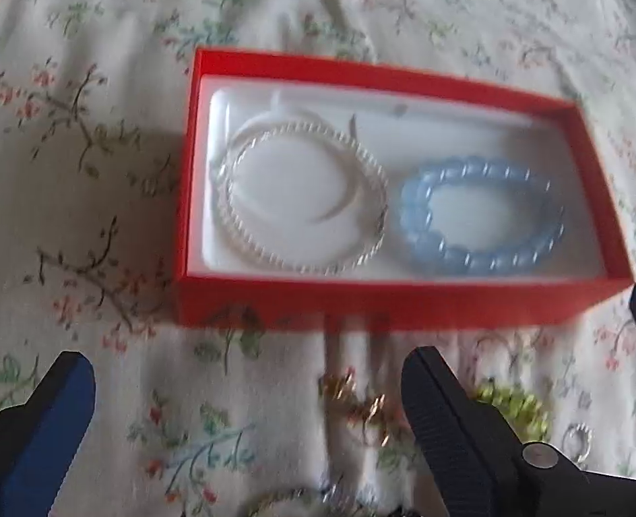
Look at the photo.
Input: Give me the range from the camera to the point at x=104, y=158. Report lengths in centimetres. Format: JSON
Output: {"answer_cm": 19.8}
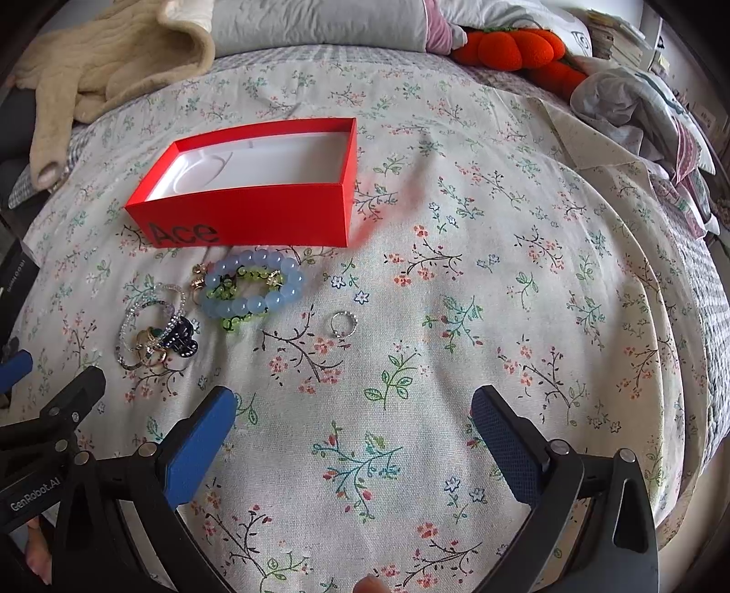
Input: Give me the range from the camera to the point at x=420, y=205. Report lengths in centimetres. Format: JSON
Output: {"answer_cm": 21.4}
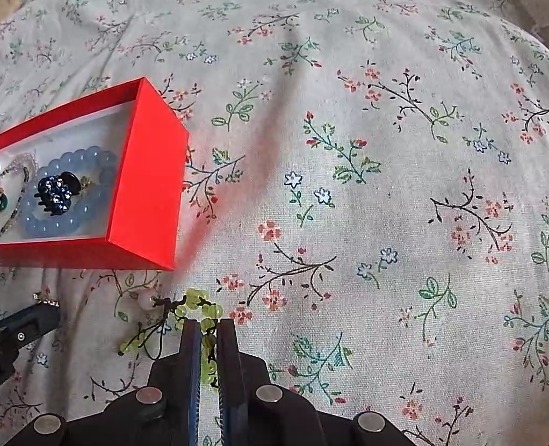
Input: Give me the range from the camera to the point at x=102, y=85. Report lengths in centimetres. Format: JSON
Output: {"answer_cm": 24.3}
